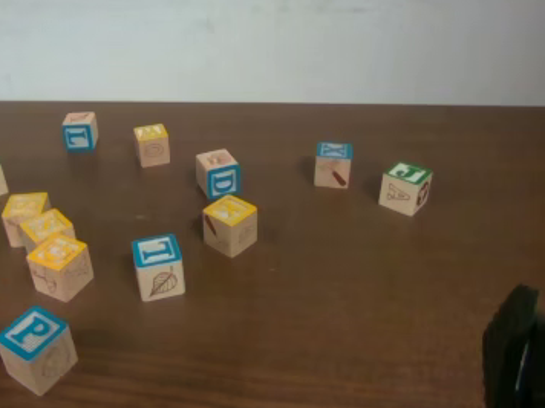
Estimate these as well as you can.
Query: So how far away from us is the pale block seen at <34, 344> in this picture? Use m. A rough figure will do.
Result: 0.27
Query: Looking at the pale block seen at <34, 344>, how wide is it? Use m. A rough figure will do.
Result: 0.04
